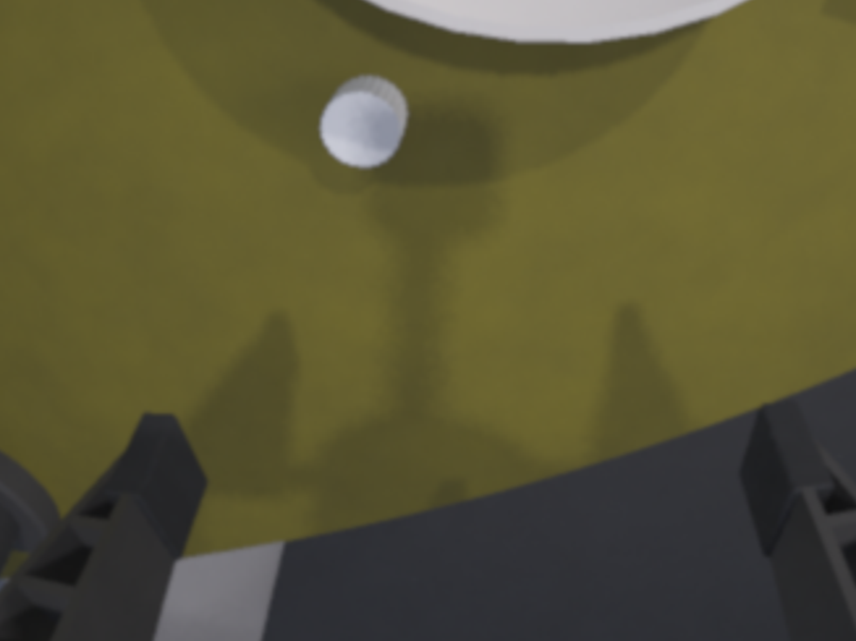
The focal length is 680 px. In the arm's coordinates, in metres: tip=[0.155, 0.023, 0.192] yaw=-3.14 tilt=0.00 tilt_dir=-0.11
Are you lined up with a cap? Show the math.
Cap: at (365, 121)
Spot straight below the gripper: (479, 178)
Error right in the image ≈ -0.029 m
Error up in the image ≈ 0.025 m
Image right, in the arm's axes = (cos(yaw), sin(yaw)) = (cos(-3.14), sin(-3.14)) = (-1.000, -0.002)
Image up, in the arm's axes = (-sin(yaw), cos(yaw)) = (0.002, -1.000)
Move = error right × image right + error up × image up = -0.029 × (-1.000, -0.002) + 0.025 × (0.002, -1.000) = (0.029, -0.025) m
Target = tip + move = (0.155, 0.023) + (0.029, -0.025) = (0.184, -0.002) m
Length of the move = √(0.029² + (-0.025)²) = 0.038 m
Lined up (within 0.02 m)? 0.038 ≥ 0.02, so no
